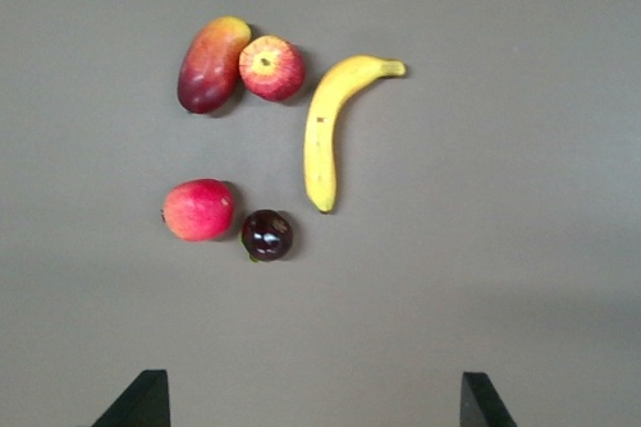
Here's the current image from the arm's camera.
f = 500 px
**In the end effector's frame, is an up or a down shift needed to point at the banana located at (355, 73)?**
up

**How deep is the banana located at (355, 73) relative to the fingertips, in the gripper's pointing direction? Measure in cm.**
40.2 cm

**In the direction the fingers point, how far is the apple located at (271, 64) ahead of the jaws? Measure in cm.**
39.1 cm

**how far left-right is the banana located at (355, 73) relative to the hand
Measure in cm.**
right 2.0 cm

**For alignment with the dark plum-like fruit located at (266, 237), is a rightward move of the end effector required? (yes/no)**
no

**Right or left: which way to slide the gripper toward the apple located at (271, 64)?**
left

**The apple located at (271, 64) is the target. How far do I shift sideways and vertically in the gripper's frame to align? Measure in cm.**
left 7.0 cm; up 18.7 cm

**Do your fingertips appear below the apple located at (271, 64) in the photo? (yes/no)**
yes

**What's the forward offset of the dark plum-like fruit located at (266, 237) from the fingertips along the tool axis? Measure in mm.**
398 mm

